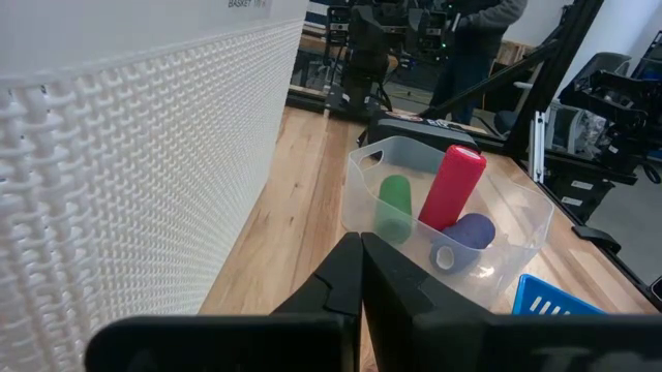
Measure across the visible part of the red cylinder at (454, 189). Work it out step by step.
Real span ~ 4.0 cm
Opposite edges: (434, 180), (468, 196)
Apparent span = sqrt((468 - 434)**2 + (196 - 180)**2) = 38 px
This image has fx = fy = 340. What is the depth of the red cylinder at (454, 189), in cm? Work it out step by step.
Distance from the camera = focal length * real span / apparent span = 340 * 4.0 / 38 = 35.8 cm
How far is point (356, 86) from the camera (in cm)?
70.8
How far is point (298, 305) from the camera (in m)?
0.061
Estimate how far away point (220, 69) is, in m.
0.150
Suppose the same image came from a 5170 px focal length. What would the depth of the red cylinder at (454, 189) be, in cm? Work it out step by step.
Distance from the camera = focal length * real span / apparent span = 5170 * 4.0 / 38 = 544.2 cm
